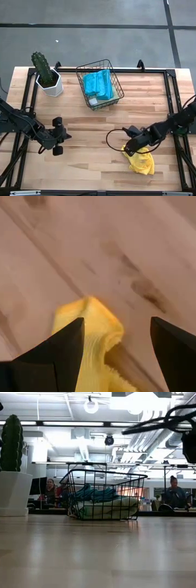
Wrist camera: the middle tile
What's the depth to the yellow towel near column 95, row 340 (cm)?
13.4 centimeters, roughly.

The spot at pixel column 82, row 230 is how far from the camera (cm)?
14.0 centimeters or so.

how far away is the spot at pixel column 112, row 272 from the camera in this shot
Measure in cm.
The camera is 13.3 centimeters from the spot at pixel column 112, row 272.

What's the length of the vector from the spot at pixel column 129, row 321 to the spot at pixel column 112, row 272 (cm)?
About 3.9 centimeters, straight-line.

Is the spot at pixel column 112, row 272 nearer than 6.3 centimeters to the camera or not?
No

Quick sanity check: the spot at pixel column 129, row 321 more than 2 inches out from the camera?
Yes

